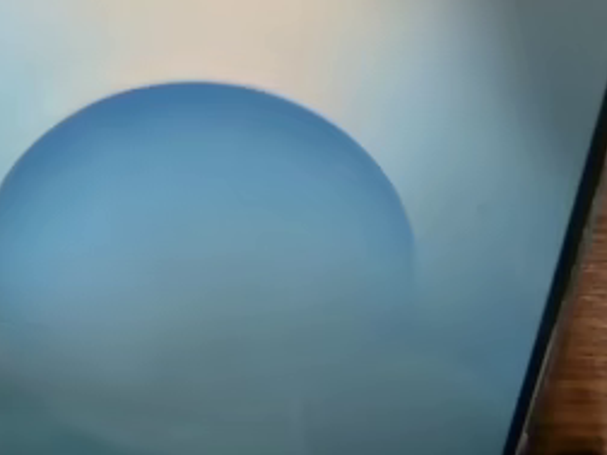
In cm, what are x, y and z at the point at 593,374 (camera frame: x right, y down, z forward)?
(3.2, 1.6, 9.2)

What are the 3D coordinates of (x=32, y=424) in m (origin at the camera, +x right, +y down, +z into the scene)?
(-0.030, 0.022, 0.083)

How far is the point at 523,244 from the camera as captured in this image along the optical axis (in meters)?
0.080

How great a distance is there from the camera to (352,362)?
83mm

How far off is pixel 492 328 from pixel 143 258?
0.121 ft

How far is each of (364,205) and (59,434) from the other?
42 mm

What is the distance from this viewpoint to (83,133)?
0.069 metres

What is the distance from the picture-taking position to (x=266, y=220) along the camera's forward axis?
0.075 m

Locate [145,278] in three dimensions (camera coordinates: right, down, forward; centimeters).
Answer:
(-1.6, 0.5, 7.6)

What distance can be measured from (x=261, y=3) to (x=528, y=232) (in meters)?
0.035

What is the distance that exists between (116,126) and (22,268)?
18mm

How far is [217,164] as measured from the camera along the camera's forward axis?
7.2cm

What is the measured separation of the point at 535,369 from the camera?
0.290 feet

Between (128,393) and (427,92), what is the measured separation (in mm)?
43

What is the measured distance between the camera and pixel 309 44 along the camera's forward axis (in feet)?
0.223

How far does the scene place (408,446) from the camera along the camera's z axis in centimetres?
9.0

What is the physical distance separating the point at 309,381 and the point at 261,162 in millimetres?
26

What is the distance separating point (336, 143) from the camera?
0.072m
